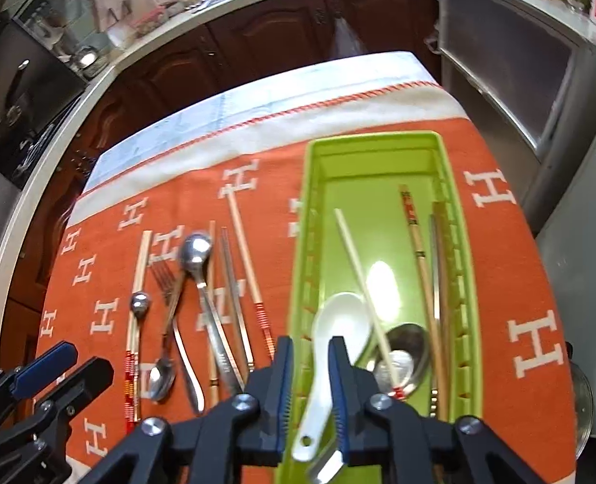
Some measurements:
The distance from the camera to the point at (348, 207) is 26.7 cm.
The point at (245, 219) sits 29.9 cm from the camera.
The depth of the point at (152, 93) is 87.9 cm.
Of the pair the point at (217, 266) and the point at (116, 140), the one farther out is the point at (116, 140).
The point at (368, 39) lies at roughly 80.0 cm from the camera.
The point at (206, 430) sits 6.3 cm from the camera.
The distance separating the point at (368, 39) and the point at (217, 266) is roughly 92.9 cm.
